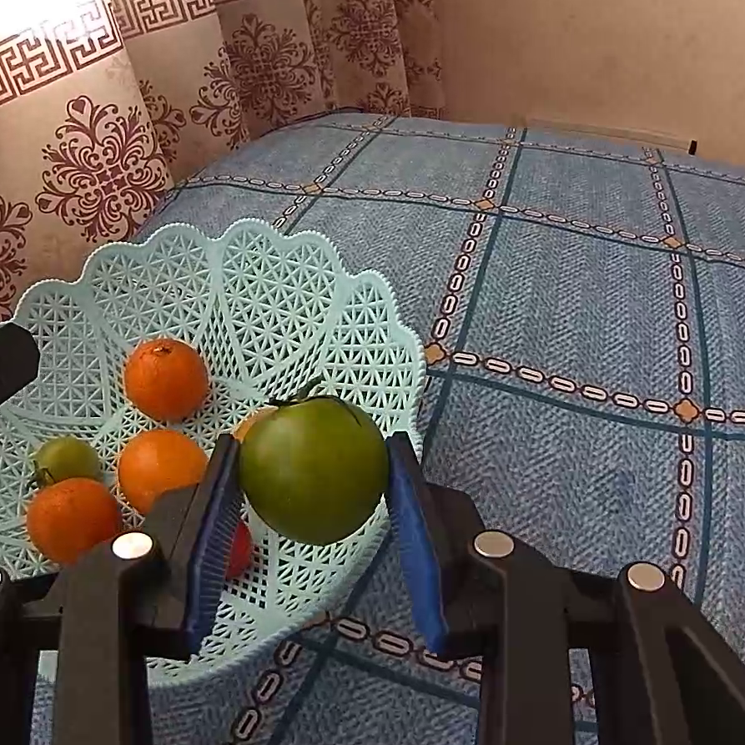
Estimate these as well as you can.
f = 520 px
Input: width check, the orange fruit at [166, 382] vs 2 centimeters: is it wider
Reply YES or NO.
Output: YES
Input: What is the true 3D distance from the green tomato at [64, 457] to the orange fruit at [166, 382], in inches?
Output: 2.3
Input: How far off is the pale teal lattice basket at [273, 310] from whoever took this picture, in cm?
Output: 25.1
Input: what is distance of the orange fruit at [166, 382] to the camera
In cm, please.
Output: 21.9
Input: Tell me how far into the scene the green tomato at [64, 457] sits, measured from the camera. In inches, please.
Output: 7.9
